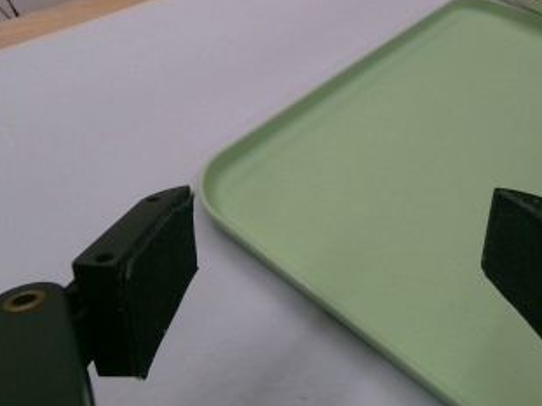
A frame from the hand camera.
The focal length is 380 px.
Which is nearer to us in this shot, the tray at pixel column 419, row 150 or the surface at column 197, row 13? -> tray at pixel column 419, row 150
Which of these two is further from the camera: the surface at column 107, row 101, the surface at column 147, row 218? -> surface at column 107, row 101
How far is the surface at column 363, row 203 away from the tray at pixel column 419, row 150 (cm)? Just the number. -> 6.2
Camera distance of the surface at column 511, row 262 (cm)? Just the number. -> 8.6
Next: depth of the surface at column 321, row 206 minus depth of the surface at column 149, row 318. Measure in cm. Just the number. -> 13.1
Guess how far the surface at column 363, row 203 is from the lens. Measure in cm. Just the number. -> 21.0
